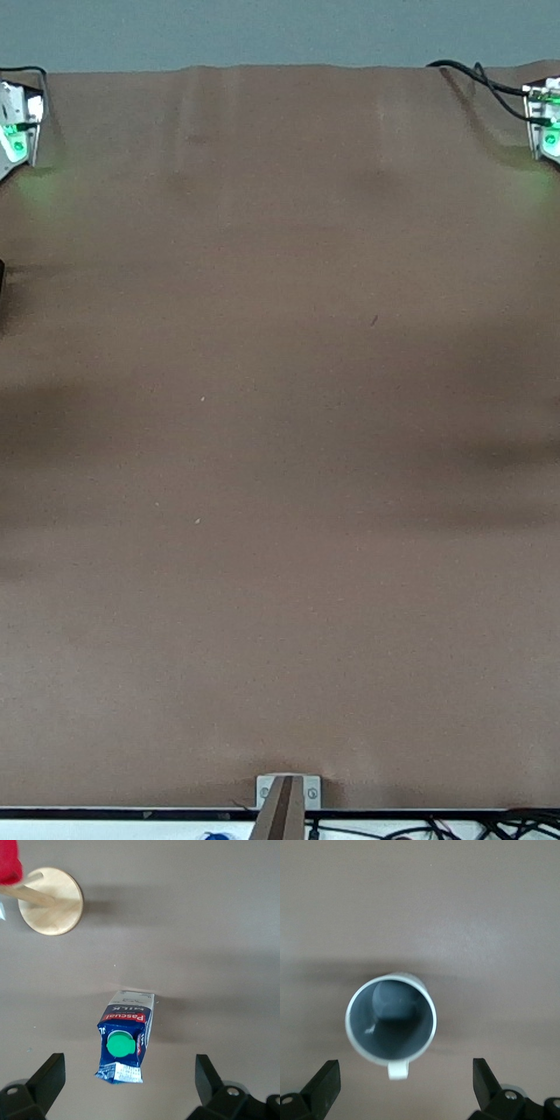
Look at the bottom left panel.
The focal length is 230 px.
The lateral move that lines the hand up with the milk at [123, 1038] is 0.016 m to the left.
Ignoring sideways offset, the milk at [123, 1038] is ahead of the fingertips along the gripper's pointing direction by 0.115 m.
